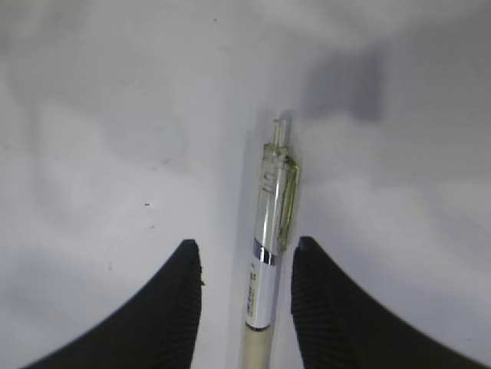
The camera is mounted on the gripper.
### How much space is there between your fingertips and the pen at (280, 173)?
1.8 inches

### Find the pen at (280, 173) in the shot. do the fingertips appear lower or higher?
lower

